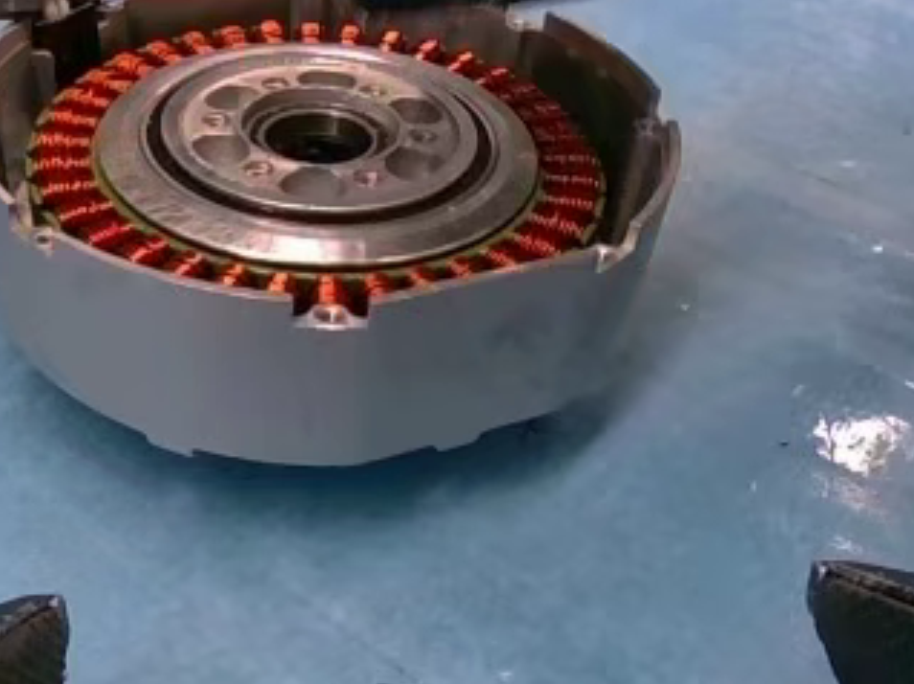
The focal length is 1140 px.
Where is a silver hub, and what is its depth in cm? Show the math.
Pixel: (308, 156)
Edges: (96, 156), (536, 156)
Apparent span = 536 - 96 = 440 px
Real span ≈ 5.8 cm
Distance from the camera = focal length · real span / apparent span = 1140 · 5.8 / 440 = 15.0 cm
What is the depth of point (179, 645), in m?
0.13
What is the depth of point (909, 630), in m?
0.09
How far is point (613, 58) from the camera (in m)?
0.16
